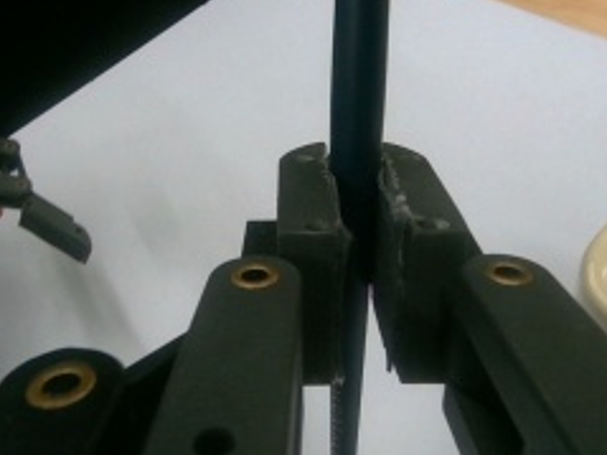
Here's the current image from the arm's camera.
Does the spot at <372, 242> fall at a range of less than 6 cm from the camera?
No.

I'd like the distance from the camera to the slim dark stick seen at <359, 69>.
9.3 cm.

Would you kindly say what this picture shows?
It shows a close-up view of a robot gripper's dark jaws around a slim dark rod, over a pale surface.

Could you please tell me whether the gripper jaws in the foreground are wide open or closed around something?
Closed around something

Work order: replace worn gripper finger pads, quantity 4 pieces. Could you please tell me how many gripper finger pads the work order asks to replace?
4 pieces

Measure the straight-line distance from the spot at <417, 301> to the slim dark stick seen at <359, 69>.
4.0 cm.

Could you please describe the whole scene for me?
A dark two-fingered gripper with brass-coloured rings at its joints is holding a slim dark rod above a pale surface. Part of another dark gripper-like mechanism is visible at the left, and the edge of a cream-coloured object shows at the right. A bit of wood-coloured surface appears in the top right corner.

